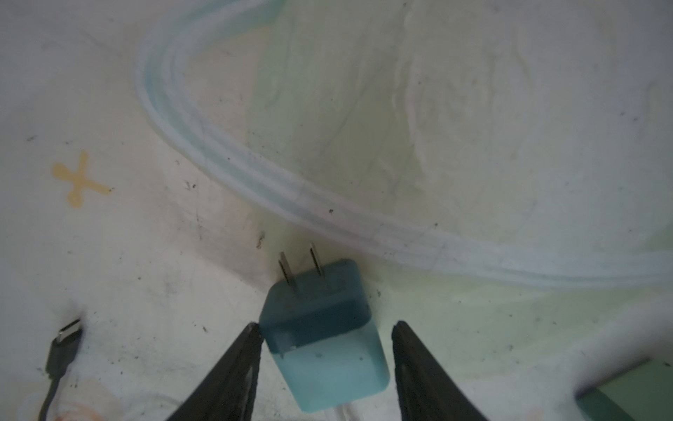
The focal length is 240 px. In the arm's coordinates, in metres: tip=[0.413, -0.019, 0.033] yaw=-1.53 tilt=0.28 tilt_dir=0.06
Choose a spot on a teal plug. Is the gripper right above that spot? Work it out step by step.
Teal plug: pixel (316, 322)
Where the gripper would land: (326, 339)
Error right in the image ≈ -0.003 m
Error up in the image ≈ 0.013 m
Image right, in the arm's axes = (cos(yaw), sin(yaw)) = (cos(-1.53), sin(-1.53)) = (0.041, -0.999)
Image up, in the arm's axes = (-sin(yaw), cos(yaw)) = (0.999, 0.041)
Move = error right × image right + error up × image up = -0.003 × (0.041, -0.999) + 0.013 × (0.999, 0.041) = (0.013, 0.004) m
Target = tip + move = (0.413, -0.019) + (0.013, 0.004) = (0.426, -0.015) m
Distance to move = √(0.013² + 0.004²) = 0.014 m
Lined up (within 0.02 m)? 0.014 < 0.02, so yes
